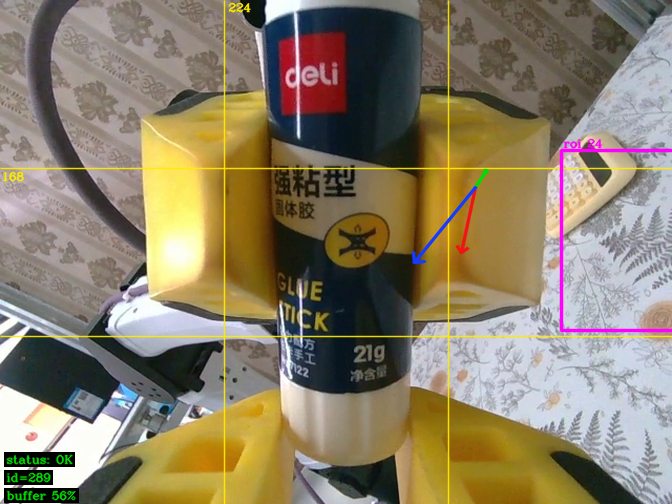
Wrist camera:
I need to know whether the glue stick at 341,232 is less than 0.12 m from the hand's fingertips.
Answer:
Yes.
